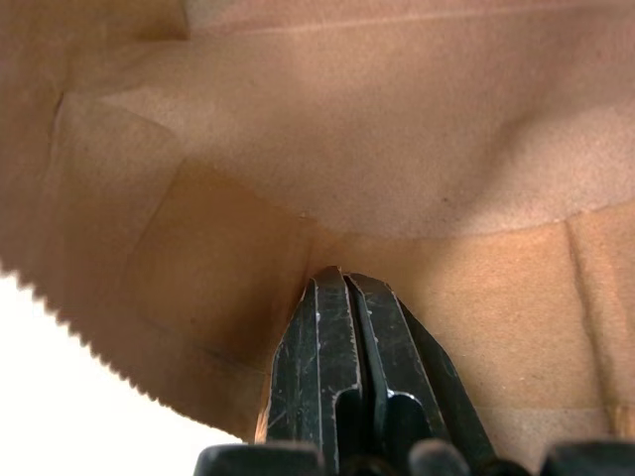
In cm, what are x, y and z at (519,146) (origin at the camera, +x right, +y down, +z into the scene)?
(5.0, -2.2, 9.3)

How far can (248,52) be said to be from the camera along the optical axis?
0.314ft

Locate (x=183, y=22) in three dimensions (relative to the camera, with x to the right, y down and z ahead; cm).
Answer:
(-3.1, -5.2, 9.3)

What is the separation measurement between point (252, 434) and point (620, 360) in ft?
0.263

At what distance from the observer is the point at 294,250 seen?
0.323ft

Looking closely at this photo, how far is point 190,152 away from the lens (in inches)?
3.75

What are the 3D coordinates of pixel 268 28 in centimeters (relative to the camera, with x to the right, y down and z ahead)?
(-1.1, -5.1, 9.5)

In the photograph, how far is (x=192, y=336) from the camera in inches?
3.45

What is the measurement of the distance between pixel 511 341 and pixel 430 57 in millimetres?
68

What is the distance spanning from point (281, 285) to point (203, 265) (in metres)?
0.019

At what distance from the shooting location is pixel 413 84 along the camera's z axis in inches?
3.63

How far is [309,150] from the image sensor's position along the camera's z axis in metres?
0.098

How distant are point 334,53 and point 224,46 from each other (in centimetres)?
2.7

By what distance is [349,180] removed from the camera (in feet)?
0.327

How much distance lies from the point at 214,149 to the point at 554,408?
9.6cm

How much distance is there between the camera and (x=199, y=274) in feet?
0.291

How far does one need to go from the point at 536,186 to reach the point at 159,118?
92 millimetres

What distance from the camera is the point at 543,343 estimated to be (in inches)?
3.39
